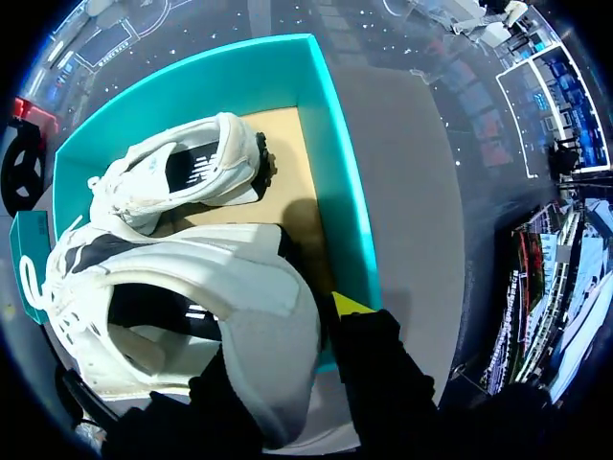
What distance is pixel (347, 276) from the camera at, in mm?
201 mm
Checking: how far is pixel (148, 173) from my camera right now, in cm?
14.6 cm
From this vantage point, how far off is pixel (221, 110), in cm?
21.9 cm
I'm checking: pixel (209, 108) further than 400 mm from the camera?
Nope
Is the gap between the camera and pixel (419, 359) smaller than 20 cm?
Nope
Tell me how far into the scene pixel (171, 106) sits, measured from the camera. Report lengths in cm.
16.9 cm
